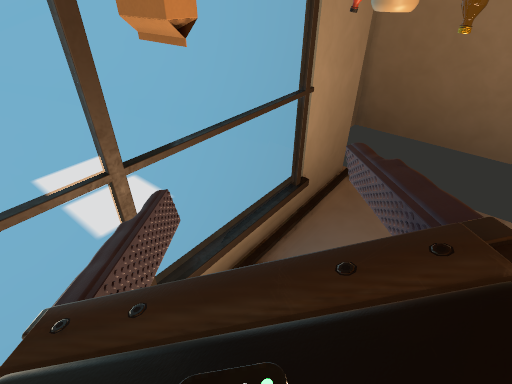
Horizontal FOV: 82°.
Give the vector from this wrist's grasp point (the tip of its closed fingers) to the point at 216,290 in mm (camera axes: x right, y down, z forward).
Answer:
(-11, 28, -115)

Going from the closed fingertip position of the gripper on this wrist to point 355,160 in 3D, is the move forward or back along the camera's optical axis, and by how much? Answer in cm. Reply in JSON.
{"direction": "back", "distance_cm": 2.7}

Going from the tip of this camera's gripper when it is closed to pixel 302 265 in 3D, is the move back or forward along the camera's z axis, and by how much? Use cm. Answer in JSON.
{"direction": "back", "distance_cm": 11.4}

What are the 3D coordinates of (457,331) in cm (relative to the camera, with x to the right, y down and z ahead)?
(3.2, 2.2, 4.7)

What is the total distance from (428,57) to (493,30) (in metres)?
0.71

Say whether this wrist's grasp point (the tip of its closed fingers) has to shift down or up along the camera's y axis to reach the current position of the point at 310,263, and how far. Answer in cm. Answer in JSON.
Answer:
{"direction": "down", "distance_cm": 2.2}

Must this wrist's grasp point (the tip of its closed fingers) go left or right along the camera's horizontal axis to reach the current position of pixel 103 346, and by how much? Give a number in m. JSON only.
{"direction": "left", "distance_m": 0.034}

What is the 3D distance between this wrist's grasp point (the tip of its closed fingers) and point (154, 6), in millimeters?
472

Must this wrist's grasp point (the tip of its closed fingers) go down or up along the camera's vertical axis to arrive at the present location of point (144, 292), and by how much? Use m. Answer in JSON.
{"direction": "down", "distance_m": 0.031}

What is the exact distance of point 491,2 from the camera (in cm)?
345.2

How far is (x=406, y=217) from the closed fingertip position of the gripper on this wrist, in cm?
9.7

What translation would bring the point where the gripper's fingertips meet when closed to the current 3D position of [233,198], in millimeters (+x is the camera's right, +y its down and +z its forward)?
(-171, 53, 2054)

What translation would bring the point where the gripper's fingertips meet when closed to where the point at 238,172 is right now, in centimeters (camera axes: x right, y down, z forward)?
(-12.9, -13.8, 198.3)

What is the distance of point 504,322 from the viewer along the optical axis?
46 millimetres

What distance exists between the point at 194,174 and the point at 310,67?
47.22 inches

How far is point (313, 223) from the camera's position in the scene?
2951 millimetres

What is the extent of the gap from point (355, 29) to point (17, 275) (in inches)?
117.69

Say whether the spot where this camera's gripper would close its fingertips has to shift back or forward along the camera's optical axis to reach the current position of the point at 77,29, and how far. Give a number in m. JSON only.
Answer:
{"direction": "forward", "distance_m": 0.787}

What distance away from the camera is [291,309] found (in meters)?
0.06

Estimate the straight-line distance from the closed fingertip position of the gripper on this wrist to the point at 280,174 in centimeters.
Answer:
252.1
